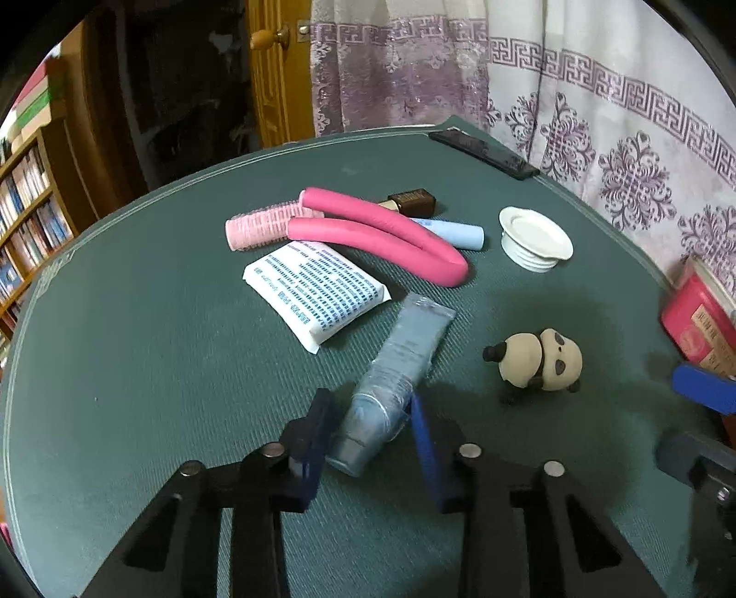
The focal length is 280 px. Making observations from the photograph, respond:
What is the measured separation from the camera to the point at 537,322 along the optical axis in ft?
0.527

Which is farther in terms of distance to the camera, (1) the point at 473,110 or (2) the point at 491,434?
(1) the point at 473,110

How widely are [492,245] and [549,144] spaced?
10.40 inches

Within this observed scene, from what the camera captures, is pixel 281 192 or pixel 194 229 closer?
pixel 194 229

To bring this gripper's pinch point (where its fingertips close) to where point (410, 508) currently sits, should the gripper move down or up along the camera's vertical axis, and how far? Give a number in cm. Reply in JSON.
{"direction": "down", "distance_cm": 4.2}

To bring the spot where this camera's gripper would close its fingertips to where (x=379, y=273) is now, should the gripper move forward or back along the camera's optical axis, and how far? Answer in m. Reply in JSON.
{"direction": "forward", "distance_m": 0.050}

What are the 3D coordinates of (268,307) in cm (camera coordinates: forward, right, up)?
(16.1, -6.2, 1.0)

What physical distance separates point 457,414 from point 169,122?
310.1 cm

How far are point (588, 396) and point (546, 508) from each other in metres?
0.115

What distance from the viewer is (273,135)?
28.40 inches

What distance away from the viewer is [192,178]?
0.279 m

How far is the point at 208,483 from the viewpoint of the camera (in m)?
0.062

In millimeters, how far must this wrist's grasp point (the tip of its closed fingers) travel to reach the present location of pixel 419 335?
40

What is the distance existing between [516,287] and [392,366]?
11.3 cm

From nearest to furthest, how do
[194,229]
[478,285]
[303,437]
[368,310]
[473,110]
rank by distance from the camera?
[303,437]
[368,310]
[478,285]
[194,229]
[473,110]

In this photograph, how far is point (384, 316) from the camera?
15.9 centimetres

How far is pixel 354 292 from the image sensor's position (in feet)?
0.474

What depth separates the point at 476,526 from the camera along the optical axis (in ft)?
0.156

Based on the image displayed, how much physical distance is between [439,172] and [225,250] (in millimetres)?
242

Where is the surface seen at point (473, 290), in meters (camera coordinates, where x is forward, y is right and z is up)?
(0.175, 0.065, 0.022)

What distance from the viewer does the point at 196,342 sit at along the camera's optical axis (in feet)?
0.474

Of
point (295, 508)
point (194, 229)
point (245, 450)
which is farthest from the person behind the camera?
point (194, 229)

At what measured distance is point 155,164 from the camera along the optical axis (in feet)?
5.644

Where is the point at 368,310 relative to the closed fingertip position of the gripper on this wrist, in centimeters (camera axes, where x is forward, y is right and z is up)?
(2.2, -0.2, 4.2)

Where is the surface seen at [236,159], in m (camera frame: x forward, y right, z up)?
(0.304, -0.184, 0.222)

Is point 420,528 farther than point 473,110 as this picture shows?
No

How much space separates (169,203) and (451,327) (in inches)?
12.83
